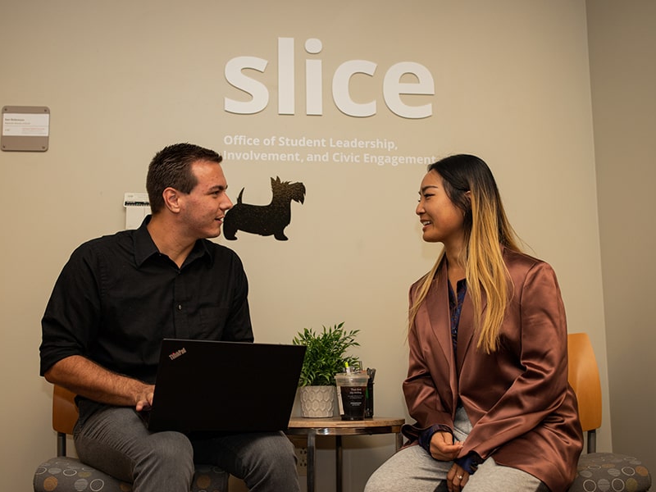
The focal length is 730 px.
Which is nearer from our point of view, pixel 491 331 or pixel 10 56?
pixel 491 331

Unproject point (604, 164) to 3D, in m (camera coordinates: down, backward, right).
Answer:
(-0.37, -3.28, 1.24)

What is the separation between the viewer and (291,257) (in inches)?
124

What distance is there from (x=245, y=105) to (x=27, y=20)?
1.00 metres

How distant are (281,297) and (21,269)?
1075mm

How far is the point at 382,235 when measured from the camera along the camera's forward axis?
3196 millimetres

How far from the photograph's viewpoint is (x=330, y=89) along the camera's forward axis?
324 cm

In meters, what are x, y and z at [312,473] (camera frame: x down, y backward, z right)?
(0.78, -2.50, -0.05)

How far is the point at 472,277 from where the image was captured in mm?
2254

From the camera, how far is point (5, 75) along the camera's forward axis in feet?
10.1

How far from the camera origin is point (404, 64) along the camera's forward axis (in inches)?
130

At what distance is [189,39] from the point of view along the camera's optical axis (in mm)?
3200

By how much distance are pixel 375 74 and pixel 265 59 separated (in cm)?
50

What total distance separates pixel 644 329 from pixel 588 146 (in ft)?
2.92

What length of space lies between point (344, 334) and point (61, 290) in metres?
1.23

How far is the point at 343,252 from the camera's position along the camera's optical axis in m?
3.17

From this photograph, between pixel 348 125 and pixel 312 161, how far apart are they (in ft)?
0.77

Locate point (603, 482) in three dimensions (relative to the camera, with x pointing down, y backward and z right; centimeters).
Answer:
(71, -221, 83)

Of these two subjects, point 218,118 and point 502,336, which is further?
point 218,118

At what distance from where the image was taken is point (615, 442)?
125 inches

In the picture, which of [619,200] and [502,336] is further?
[619,200]
